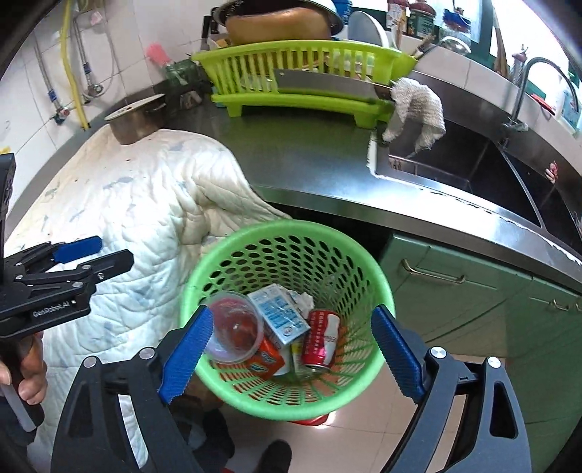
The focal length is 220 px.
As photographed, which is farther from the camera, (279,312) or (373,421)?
(373,421)

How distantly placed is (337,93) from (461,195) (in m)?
0.276

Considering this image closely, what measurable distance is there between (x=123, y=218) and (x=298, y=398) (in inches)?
14.00

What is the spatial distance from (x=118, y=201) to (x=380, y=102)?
49.0 cm

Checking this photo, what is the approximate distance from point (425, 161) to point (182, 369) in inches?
31.22

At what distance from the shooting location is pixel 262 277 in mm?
408

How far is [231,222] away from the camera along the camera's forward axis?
1.337ft

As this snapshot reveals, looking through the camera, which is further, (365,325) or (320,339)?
(320,339)

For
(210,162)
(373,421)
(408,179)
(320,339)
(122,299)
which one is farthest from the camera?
(373,421)

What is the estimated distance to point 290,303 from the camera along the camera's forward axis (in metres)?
0.391

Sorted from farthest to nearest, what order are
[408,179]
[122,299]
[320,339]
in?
[320,339], [408,179], [122,299]

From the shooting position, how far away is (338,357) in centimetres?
35.0

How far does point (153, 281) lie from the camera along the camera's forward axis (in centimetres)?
29.1

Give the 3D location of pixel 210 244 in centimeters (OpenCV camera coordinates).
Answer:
(-16.1, -0.7, 43.4)

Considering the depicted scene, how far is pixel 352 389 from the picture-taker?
0.198 metres

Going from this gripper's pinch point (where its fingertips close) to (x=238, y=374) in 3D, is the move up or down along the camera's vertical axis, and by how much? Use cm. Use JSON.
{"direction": "down", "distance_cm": 15.3}

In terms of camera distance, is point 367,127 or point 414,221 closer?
point 414,221

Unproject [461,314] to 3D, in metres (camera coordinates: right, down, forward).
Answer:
(0.412, 0.162, 0.407)

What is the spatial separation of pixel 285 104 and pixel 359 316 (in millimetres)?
420

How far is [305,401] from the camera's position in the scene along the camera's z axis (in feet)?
0.714

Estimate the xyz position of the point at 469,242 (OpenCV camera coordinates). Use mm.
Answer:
(254, -8, 243)

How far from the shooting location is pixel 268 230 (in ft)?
1.096

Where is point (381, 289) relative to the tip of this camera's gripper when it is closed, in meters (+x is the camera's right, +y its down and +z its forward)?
(0.114, 0.017, 0.135)

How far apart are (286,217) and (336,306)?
0.657ft

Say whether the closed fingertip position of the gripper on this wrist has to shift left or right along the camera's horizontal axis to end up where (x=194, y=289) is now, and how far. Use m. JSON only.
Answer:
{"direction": "left", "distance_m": 0.131}

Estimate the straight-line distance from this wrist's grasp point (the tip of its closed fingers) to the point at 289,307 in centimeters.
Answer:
26.5

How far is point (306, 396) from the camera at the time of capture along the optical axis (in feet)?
0.812
